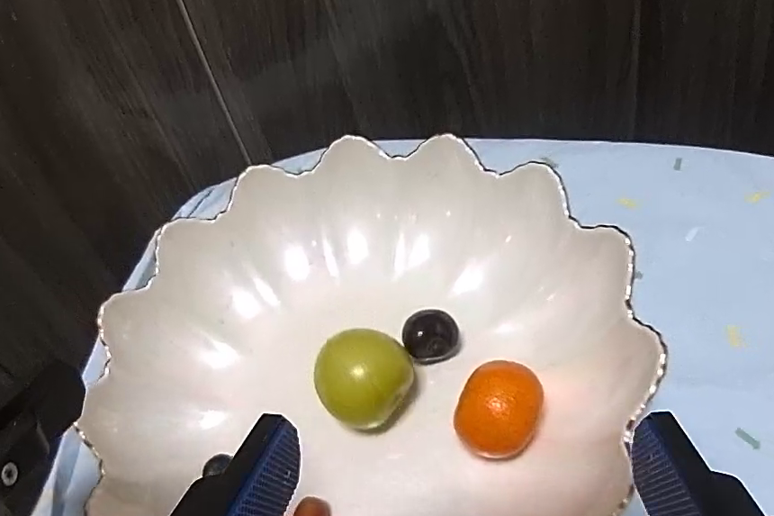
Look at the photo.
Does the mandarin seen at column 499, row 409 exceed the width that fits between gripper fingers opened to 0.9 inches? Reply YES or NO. YES.
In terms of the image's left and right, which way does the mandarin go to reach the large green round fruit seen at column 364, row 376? left
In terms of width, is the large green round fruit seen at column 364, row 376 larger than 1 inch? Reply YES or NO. YES.
